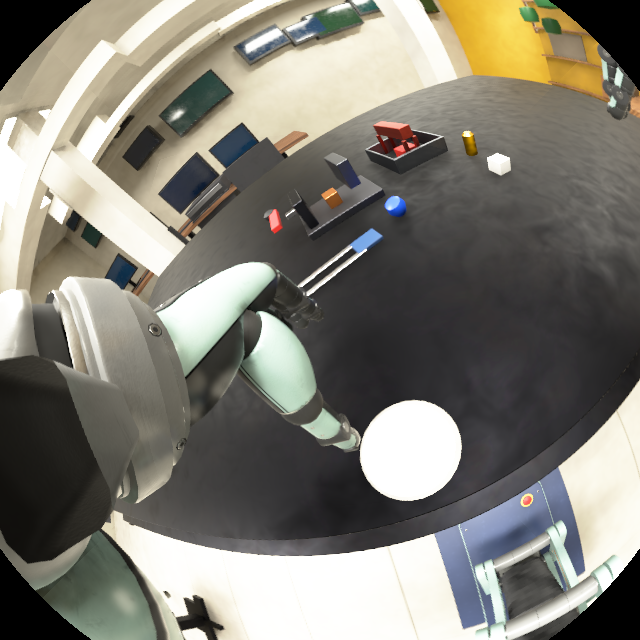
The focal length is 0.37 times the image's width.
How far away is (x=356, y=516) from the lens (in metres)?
0.185

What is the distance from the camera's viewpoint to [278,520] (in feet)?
0.720

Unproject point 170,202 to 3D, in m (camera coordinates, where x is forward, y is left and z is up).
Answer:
(2.533, 2.060, 1.619)

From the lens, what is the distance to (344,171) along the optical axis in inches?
14.83

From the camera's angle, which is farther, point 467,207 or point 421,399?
point 467,207

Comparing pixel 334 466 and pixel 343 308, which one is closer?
pixel 334 466

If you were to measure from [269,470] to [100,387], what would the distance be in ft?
1.036

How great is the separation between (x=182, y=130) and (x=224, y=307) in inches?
194.66

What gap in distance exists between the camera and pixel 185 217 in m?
4.248

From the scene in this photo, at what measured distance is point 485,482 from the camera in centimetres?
14.2

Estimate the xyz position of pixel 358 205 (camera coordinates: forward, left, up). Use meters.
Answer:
(0.428, -0.076, 0.227)

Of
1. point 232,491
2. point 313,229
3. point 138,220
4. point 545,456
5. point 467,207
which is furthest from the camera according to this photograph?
point 138,220

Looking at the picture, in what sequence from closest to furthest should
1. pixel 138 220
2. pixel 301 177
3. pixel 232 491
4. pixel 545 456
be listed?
pixel 545 456
pixel 232 491
pixel 301 177
pixel 138 220

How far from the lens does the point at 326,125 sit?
3573 mm

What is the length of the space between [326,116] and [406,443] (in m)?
5.210

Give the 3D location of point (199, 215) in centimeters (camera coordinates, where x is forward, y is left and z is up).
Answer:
(232.9, 140.2, 121.6)

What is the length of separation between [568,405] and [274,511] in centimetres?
35.2

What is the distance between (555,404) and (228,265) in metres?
0.760

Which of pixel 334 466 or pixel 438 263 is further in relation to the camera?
pixel 438 263

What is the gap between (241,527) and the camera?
23.3 cm

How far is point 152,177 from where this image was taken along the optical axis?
10.973 feet

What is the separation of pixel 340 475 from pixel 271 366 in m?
0.205

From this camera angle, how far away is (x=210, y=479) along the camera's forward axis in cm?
30.5
